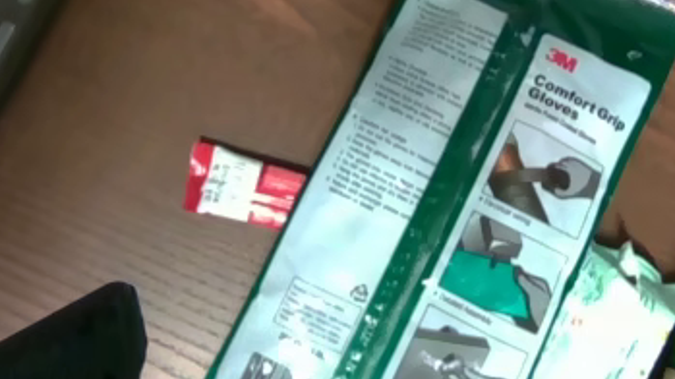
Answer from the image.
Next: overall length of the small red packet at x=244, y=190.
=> 2.0 inches.
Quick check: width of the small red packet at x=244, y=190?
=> 1.2 inches.
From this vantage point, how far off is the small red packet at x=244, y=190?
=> 11.9 inches.
